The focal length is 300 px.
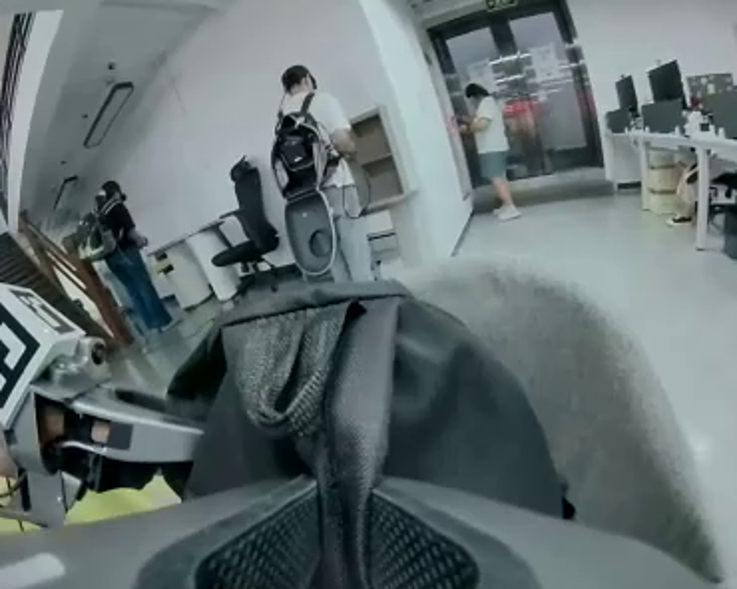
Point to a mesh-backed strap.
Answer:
(339, 478)

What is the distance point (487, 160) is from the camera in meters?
3.282

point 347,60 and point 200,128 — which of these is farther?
point 200,128

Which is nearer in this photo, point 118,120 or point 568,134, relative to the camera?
point 118,120

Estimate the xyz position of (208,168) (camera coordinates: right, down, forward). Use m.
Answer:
(-1.535, -1.271, 2.629)

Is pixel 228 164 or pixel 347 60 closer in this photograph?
pixel 347 60

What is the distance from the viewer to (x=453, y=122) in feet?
12.361

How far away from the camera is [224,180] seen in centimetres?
261.9

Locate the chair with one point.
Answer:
[612, 398]

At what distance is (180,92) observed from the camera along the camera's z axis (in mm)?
2337

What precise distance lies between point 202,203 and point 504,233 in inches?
122.39

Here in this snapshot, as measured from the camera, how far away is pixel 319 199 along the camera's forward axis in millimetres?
1560

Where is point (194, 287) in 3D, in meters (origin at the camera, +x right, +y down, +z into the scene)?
(-1.906, -0.109, 3.001)

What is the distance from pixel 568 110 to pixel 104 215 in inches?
205.57

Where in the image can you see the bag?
(473, 387)

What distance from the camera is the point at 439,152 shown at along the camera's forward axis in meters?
2.551

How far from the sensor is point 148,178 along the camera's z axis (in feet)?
9.904

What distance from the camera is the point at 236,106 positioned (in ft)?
7.304

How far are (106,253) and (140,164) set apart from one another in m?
1.591

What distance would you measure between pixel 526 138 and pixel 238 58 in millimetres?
3513
